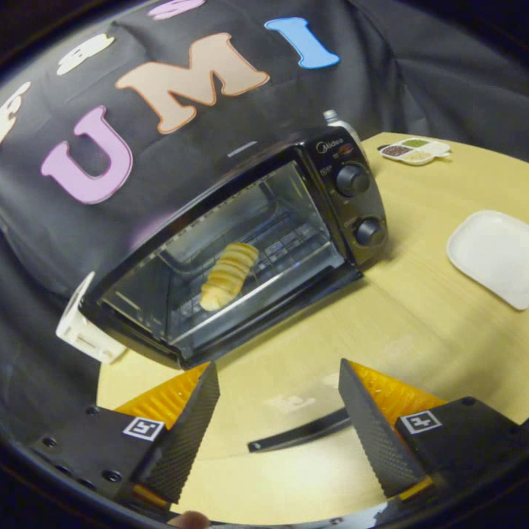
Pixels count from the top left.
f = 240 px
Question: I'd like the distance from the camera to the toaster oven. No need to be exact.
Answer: about 29 centimeters

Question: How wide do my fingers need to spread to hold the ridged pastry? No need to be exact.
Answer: about 4 centimeters

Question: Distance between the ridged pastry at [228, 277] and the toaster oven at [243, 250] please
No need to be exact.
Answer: about 5 centimeters

